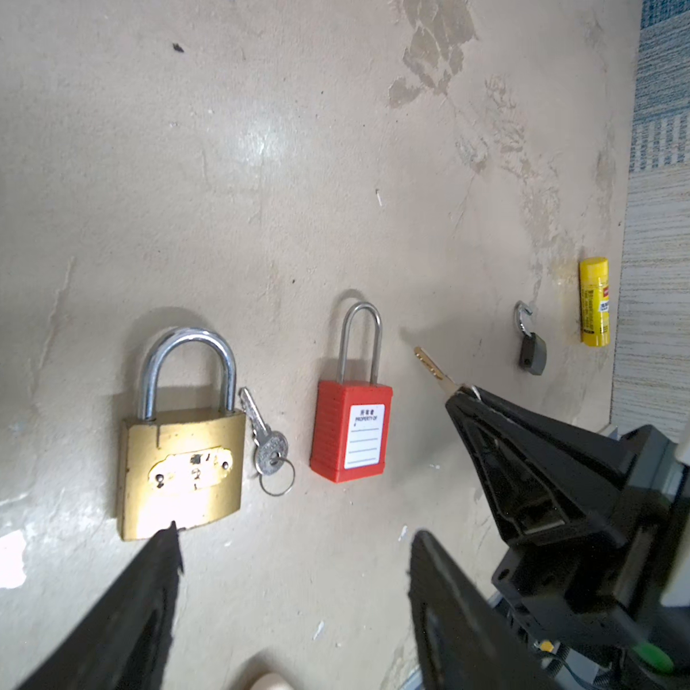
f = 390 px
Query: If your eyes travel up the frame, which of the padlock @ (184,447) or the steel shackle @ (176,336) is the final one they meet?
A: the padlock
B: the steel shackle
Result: B
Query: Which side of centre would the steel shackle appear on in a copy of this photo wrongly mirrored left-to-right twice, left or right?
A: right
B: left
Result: B
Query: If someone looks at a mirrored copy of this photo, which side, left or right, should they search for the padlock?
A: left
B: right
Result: B
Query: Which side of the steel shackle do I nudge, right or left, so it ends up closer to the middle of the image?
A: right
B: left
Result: B
